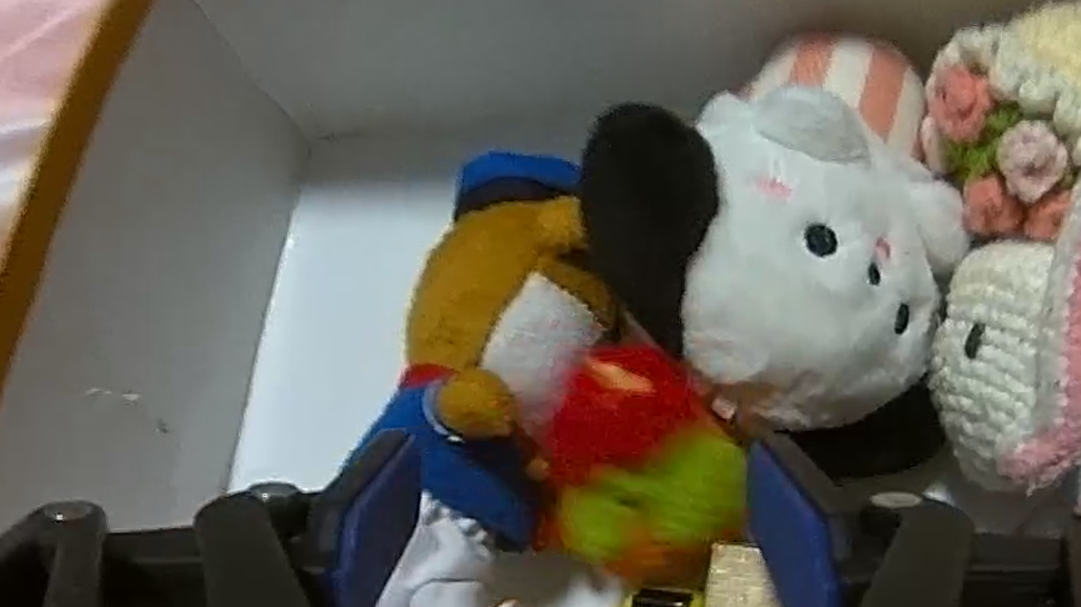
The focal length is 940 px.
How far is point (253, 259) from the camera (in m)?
0.31
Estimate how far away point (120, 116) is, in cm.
24.7
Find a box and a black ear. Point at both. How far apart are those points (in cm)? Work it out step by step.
Box: at (286, 85), depth ≈ 31.6 cm
Black ear: at (647, 164), depth ≈ 19.7 cm
Difference in the image plane ≈ 12.7 cm
Depth difference = 31.6 − 19.7 = 11.9 cm
Distance = √(difference in the image plane² + depth difference²) = √(12.7² + 11.9²) = 17.4 cm
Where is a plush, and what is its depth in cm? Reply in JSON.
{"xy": [1056, 339], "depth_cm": 17.4}
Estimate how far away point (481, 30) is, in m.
0.28
